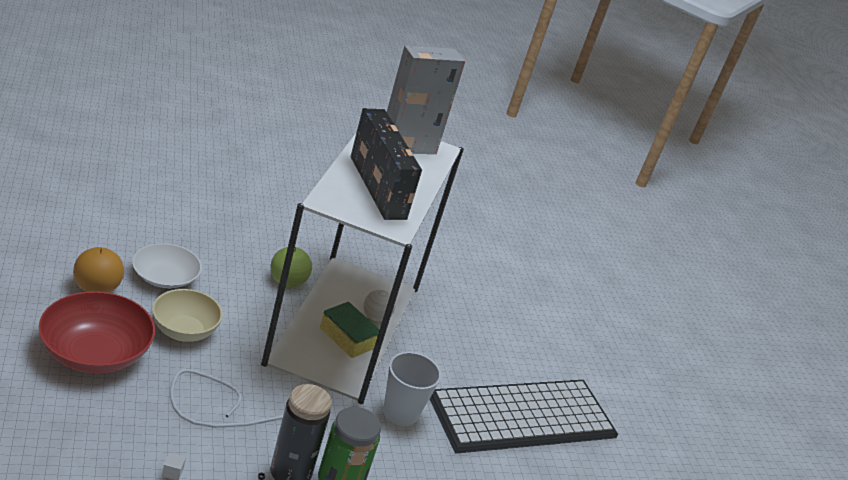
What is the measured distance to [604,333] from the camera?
1931 mm

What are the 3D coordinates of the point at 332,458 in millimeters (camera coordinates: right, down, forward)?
(-127, 303, 1406)

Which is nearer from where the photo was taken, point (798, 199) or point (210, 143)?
point (210, 143)

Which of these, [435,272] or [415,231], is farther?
[435,272]

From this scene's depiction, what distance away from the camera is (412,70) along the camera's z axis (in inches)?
61.25

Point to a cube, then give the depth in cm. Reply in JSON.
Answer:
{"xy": [173, 466], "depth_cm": 137.8}

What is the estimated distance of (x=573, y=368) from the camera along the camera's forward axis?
181.8 centimetres

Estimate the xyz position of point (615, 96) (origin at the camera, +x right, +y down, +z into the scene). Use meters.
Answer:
(0.544, -0.407, 2.882)

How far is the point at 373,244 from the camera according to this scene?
1.972 meters

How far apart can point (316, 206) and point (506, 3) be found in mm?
1996

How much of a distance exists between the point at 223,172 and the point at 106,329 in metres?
0.542

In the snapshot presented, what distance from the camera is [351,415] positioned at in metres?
1.409

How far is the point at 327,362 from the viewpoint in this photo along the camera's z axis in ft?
5.430

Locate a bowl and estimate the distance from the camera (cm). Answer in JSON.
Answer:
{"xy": [167, 265], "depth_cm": 175.2}

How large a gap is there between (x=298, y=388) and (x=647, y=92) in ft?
6.231

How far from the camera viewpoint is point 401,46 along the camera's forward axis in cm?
277.9

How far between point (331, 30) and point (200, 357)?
1377 mm

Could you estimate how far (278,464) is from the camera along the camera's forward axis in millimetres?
1412

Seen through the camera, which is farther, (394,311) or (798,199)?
(798,199)
